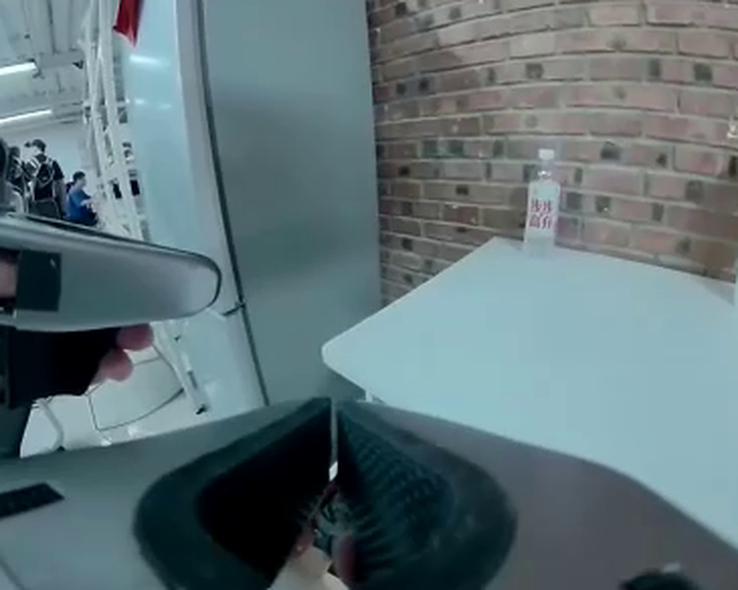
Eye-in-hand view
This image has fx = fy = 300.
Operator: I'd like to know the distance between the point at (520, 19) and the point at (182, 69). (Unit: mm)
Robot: 703 mm
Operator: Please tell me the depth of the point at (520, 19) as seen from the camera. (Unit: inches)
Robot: 18.9 in
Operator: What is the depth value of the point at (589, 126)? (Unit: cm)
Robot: 51.2 cm
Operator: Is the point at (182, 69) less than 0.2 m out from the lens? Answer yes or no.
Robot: no
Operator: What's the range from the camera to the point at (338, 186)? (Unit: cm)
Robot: 72.8 cm
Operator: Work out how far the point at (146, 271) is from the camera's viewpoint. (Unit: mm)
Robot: 84 mm
